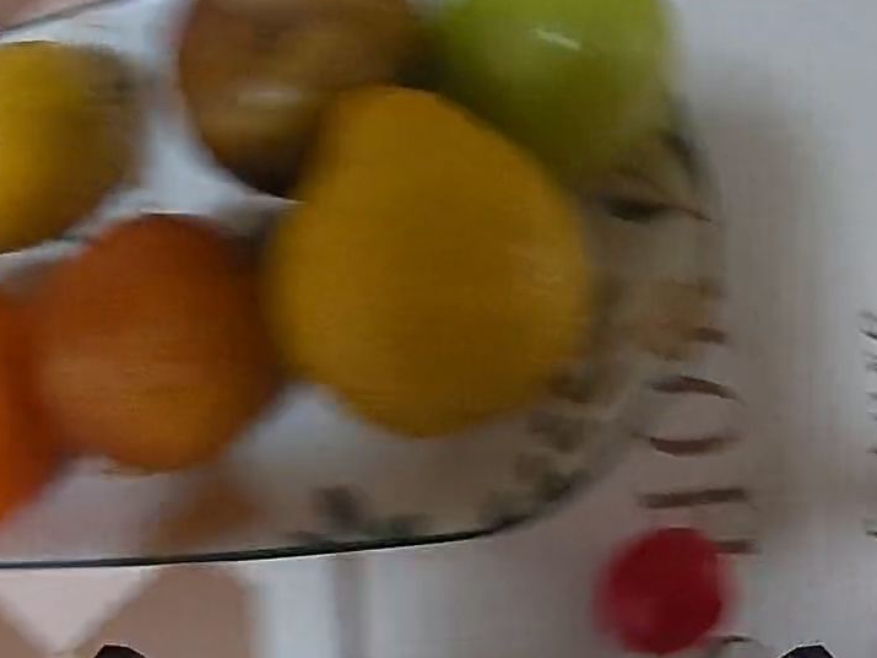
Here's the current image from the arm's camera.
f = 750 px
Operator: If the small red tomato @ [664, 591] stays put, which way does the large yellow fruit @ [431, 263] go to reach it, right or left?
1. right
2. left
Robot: 1
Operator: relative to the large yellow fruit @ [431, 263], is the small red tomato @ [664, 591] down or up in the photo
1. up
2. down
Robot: 2
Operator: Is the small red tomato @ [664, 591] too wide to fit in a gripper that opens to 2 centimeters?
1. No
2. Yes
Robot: 2
